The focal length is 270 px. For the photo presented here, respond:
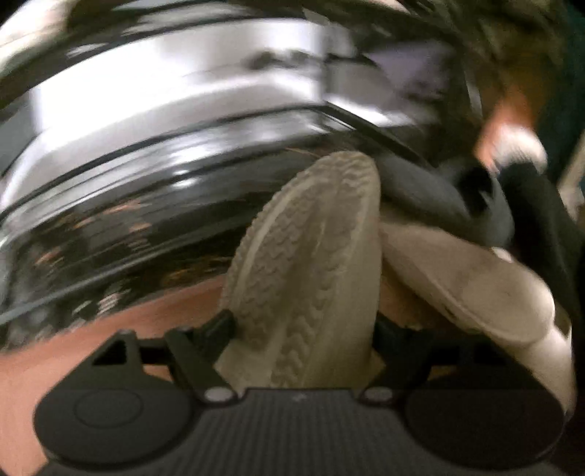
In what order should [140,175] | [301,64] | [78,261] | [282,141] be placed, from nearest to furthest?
[78,261]
[140,175]
[282,141]
[301,64]

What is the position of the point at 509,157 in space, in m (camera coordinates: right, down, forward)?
(0.340, -0.149, 0.317)

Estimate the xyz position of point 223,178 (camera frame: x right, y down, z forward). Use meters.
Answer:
(-0.109, -0.106, 0.382)

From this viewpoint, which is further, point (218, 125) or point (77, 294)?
point (218, 125)

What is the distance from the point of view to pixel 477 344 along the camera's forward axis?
7.6cm

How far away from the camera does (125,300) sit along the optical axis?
0.775 ft

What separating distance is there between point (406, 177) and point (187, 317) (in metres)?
0.25

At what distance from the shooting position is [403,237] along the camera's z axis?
0.825 ft

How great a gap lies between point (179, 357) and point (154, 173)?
41.6 cm

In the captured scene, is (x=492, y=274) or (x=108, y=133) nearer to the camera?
(x=492, y=274)

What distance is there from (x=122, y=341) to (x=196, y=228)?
9.48 inches

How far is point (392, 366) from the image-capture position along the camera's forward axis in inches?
2.81

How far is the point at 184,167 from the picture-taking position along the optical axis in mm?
409

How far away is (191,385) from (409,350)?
67mm

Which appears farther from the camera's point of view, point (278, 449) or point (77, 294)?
point (77, 294)

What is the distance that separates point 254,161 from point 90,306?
31.5cm

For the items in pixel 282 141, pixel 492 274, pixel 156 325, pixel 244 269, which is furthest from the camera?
pixel 282 141

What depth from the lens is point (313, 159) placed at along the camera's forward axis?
417 mm

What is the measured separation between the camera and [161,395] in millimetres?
54

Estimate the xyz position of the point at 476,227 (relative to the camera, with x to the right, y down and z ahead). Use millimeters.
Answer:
(195, -25, 247)

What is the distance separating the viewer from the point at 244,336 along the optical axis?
12.5 centimetres

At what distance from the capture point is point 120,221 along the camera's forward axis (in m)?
0.32

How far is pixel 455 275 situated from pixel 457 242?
0.04 m
